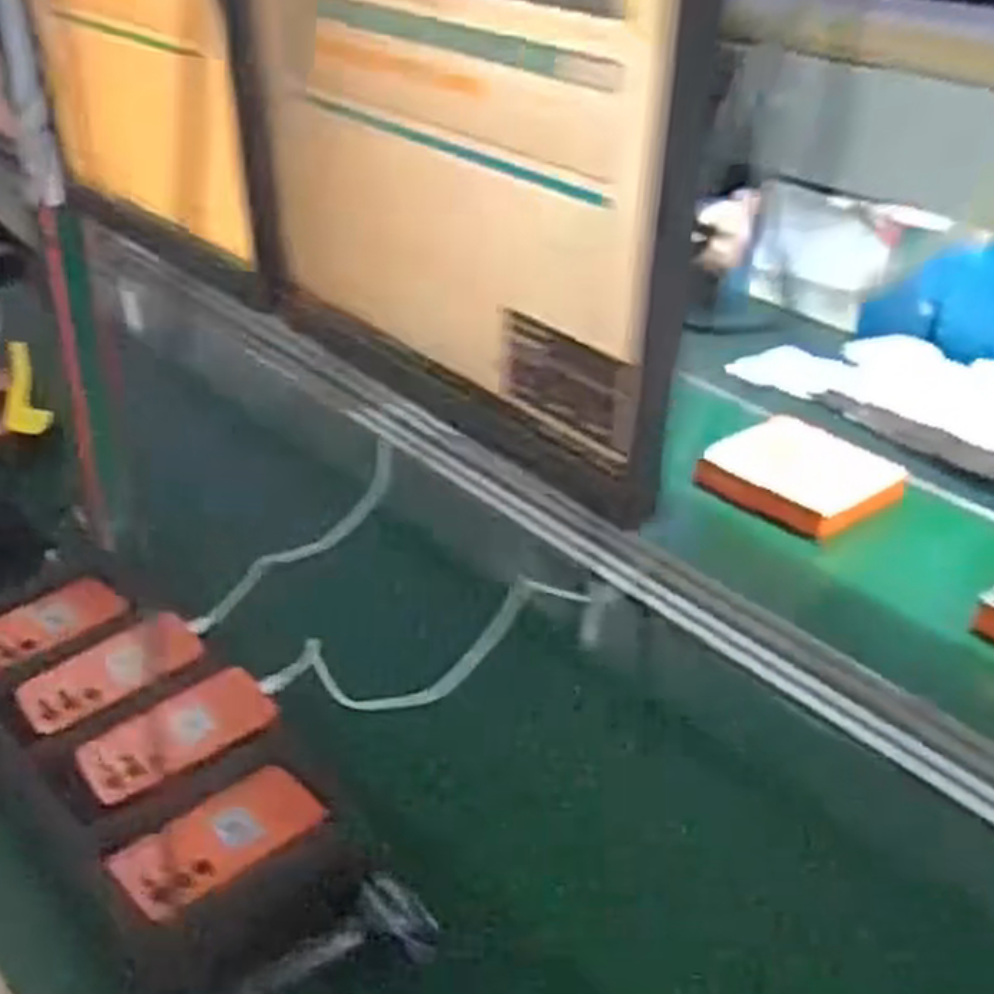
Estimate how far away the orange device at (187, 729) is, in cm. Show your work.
Opposite edges: (81, 783), (263, 688)
Real span ≈ 18.1 cm
Span in the image = √((263 - 81)² + (783 - 688)²) = 205 px
Focal length ≈ 1110 px
Depth = focal length × real span / span in the image = 1110 × 18.1 / 205 = 98.0 cm
